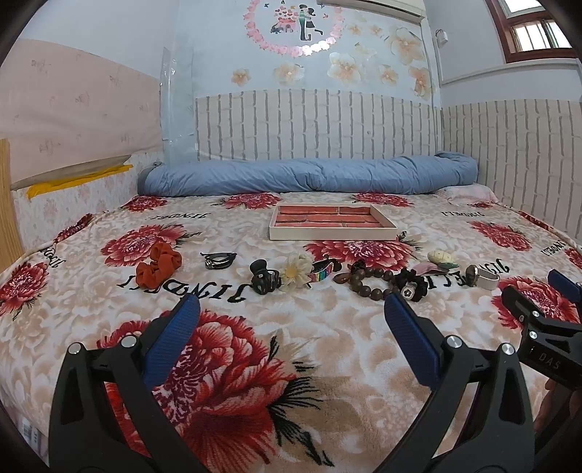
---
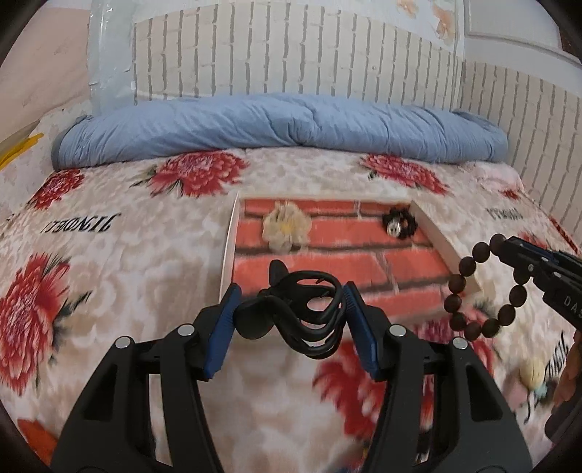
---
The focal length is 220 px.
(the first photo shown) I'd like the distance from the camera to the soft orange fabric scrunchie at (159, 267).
34.7 centimeters
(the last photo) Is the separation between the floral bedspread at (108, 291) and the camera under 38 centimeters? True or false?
True
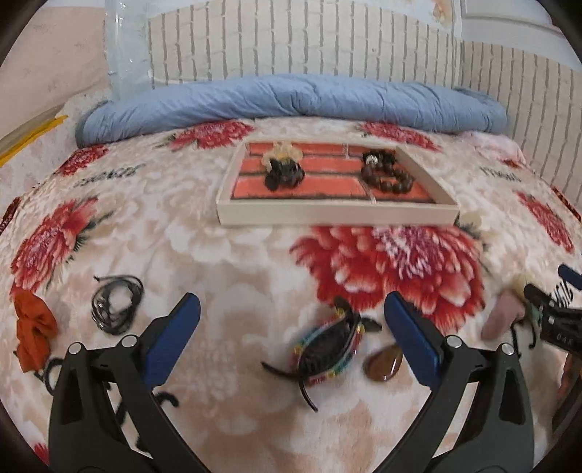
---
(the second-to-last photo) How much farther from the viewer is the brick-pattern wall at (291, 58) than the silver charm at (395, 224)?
45.5 centimeters
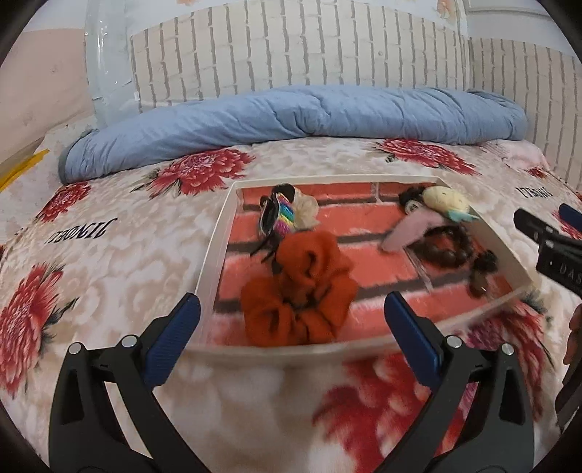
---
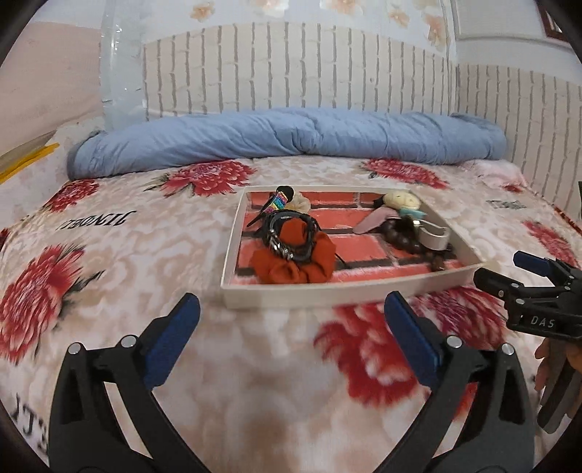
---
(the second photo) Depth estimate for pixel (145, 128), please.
52.3 centimeters
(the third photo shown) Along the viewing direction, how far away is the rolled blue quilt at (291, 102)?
65.5 centimeters
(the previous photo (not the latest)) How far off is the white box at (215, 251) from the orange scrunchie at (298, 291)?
10.0 centimeters
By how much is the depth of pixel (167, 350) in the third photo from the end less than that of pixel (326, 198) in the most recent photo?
33.8 centimeters
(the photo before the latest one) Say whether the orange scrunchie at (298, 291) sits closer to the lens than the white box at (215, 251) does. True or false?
True
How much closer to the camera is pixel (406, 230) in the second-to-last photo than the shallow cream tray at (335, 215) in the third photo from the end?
3.6 centimeters
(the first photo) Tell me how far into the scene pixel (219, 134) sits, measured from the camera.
135.6 centimeters
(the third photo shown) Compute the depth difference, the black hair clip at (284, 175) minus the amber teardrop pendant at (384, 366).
16.9 centimeters
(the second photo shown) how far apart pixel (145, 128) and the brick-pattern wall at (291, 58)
69.6 centimeters
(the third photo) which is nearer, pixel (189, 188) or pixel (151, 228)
Pixel (151, 228)
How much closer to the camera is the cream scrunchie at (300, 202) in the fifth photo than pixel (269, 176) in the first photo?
69.4 centimeters
